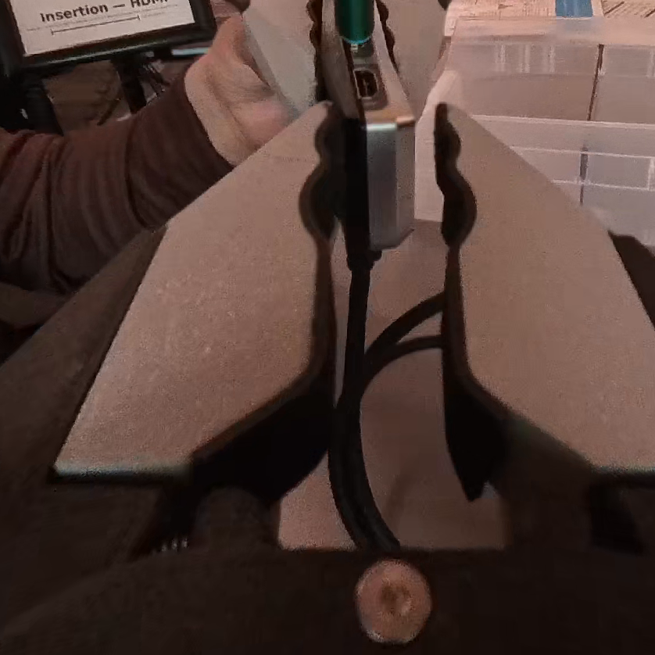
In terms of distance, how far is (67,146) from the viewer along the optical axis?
1.532 ft

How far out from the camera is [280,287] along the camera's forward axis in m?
0.09

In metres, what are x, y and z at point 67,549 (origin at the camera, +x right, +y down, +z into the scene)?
(-0.023, 0.018, 0.066)

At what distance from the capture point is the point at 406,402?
0.37 m

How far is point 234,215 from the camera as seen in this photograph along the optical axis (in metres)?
0.10

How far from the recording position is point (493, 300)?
0.08m

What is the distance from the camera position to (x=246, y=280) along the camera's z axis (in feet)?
0.29

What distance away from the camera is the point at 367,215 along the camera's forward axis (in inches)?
6.07

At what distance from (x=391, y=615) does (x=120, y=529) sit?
0.03m

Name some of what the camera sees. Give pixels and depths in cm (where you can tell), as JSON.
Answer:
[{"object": "clear plastic bin", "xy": [654, 148]}, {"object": "switch", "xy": [383, 173], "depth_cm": 14.6}]

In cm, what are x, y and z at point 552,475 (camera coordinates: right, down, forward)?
(2.4, 1.4, 6.9)

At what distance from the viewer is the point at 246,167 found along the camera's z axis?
0.11 m
